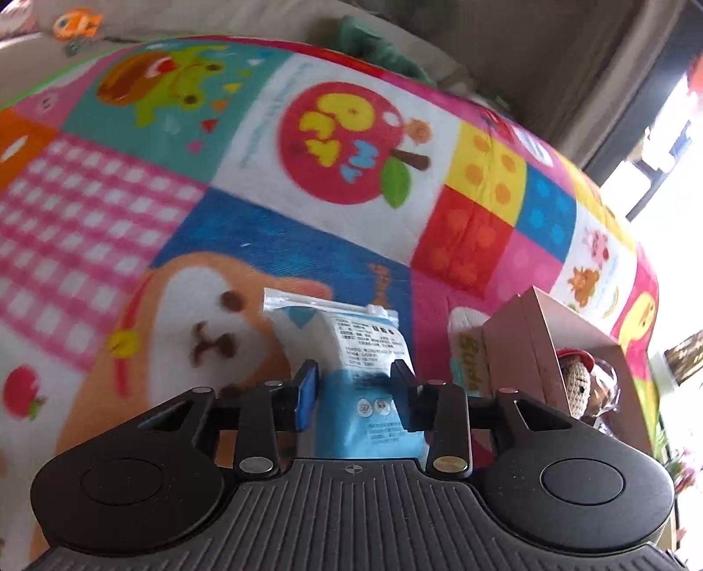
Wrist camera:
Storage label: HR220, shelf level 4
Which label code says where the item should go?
The label code is HR220.
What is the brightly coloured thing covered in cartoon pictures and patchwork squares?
It looks like a colourful children's play mat or printed sheet.
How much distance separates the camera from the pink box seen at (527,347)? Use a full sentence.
Along the camera's viewing axis, the pink box seen at (527,347) is 0.231 metres out.
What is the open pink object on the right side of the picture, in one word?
Box
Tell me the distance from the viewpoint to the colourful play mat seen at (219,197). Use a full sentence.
From where the picture was taken, the colourful play mat seen at (219,197) is about 0.254 metres away.
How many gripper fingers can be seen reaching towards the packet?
There are two gripper fingers.
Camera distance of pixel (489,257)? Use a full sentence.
Pixel (489,257) has a depth from the camera of 0.330 metres.
